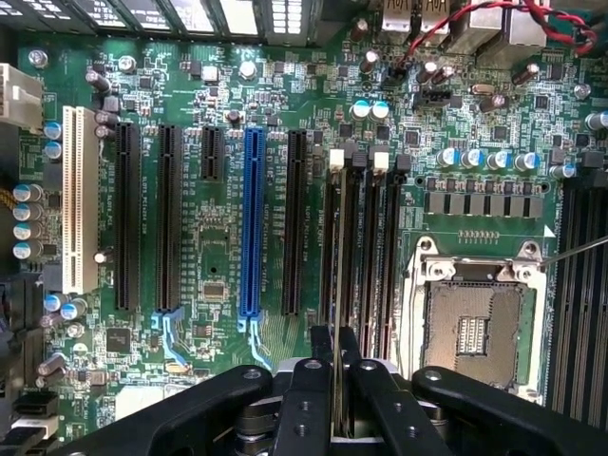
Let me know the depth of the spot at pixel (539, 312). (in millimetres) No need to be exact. 196 mm
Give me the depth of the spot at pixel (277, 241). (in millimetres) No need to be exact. 189 mm
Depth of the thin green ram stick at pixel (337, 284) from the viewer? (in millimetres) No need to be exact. 183 mm
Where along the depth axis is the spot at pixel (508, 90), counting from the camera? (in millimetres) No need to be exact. 189 mm
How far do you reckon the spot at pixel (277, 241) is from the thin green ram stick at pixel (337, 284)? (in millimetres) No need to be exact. 37 mm
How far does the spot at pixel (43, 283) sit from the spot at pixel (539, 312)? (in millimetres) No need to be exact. 252 mm
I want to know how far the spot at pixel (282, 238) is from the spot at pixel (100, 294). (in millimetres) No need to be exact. 96 mm
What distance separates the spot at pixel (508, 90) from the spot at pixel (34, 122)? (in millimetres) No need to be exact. 233 mm
